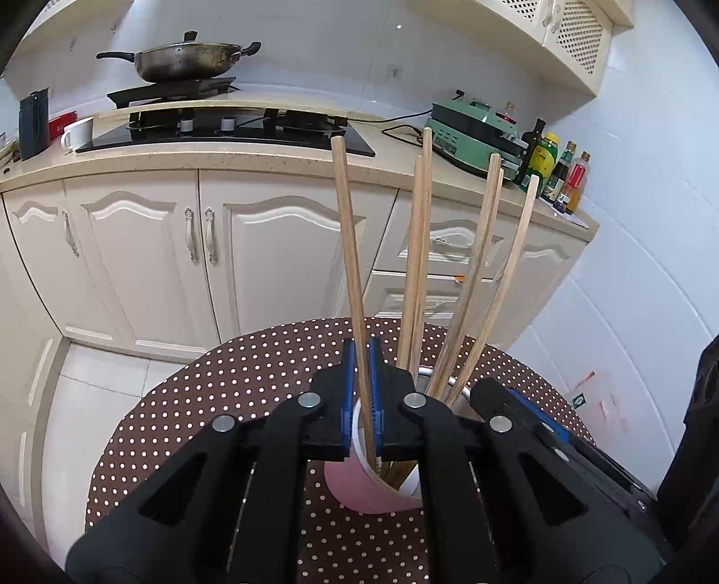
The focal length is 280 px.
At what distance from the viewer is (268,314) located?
70.2 cm

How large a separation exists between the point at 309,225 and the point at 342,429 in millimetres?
513

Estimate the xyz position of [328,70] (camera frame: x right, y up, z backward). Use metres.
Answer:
(-0.112, 0.720, -0.766)

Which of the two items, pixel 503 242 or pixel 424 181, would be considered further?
pixel 503 242

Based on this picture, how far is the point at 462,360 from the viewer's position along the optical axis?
0.29m

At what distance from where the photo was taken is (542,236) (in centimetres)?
69.6

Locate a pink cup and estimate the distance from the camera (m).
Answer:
(360,490), 0.114 m

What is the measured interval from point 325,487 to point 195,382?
0.14m

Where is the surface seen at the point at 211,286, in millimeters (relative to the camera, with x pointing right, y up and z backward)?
(-361, -21, -606)

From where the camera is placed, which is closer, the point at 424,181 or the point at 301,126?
the point at 424,181

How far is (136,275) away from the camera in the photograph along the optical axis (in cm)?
53.2

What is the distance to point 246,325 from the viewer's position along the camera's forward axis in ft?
2.36

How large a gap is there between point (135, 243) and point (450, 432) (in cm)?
69.2

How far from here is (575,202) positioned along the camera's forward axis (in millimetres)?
771

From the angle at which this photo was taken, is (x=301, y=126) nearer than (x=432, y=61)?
Yes

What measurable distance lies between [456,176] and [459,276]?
0.905ft

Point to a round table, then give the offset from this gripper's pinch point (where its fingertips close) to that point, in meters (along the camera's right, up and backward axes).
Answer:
(216, 404), offset (-0.121, -0.072, -0.062)

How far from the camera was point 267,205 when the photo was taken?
1.648 feet

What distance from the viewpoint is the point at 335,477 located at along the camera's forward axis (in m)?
0.14
